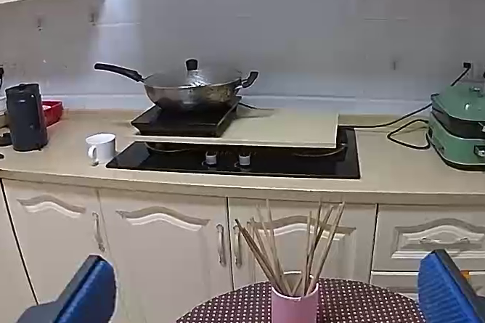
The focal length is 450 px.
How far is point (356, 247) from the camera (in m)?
1.177
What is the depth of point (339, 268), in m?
1.208
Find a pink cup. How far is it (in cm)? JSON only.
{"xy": [293, 313], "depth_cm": 69.9}
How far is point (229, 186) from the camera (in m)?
1.171
